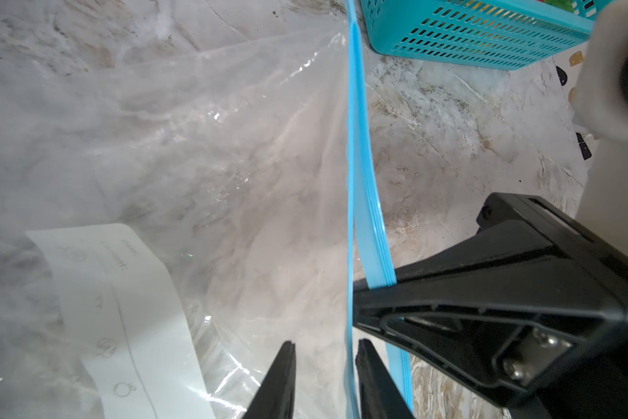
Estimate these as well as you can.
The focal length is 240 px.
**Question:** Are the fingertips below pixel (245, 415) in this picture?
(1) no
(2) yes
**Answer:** 1

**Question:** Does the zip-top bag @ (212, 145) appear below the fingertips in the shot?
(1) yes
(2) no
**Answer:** 2

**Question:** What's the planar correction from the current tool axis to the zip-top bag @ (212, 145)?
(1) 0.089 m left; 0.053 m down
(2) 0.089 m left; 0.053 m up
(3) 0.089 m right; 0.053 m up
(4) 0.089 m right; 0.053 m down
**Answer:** 2

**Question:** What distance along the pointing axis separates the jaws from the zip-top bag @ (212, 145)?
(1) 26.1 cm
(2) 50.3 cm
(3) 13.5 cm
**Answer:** 3

